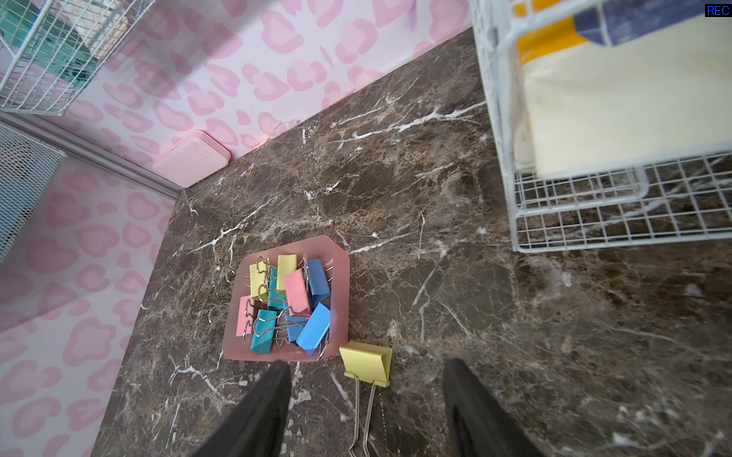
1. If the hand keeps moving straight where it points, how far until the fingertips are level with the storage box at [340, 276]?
around 18.4 centimeters
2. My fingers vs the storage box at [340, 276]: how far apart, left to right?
left by 2.9 centimeters
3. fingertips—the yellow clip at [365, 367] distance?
around 18.1 centimeters
